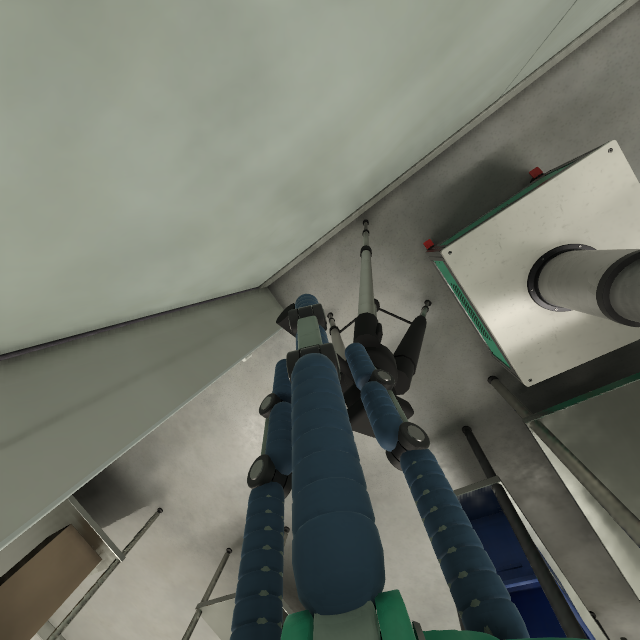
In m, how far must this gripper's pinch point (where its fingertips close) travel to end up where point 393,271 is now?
1.056

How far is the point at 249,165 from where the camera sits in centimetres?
33.9

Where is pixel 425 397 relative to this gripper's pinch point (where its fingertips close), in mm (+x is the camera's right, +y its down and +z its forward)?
(522, 361, 1083)

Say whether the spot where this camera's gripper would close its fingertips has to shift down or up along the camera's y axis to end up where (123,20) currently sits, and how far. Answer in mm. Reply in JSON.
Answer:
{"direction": "up", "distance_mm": 194}

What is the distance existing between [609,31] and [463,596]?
156.3cm

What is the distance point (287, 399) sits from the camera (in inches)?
6.26

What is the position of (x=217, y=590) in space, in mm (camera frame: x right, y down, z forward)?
(-791, 2086, 1966)

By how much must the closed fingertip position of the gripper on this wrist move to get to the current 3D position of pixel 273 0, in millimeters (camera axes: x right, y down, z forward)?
(-32, -253, 10)

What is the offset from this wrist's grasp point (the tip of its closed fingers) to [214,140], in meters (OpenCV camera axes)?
(-0.108, -0.208, 0.090)

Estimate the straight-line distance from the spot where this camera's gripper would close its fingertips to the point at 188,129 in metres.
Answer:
0.238

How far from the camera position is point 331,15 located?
0.731 feet

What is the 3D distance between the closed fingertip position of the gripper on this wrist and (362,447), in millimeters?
1419

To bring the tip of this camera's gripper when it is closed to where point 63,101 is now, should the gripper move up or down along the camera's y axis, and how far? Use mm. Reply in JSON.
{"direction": "up", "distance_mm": 161}

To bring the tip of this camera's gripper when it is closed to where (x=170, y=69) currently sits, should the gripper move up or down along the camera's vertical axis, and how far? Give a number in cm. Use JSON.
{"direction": "up", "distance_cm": 20.2}

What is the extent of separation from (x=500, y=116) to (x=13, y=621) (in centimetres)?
312.0

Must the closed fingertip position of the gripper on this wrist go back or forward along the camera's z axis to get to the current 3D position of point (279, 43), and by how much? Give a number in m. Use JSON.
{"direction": "forward", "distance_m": 0.041}

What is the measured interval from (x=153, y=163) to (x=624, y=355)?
5.394 ft

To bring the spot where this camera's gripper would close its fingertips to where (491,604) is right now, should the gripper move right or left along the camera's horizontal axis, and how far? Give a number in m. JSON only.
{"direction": "right", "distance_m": 0.049}

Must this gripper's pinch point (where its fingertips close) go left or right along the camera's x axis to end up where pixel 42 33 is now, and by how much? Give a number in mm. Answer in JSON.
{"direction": "left", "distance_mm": 143}

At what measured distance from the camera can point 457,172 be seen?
1.010 meters
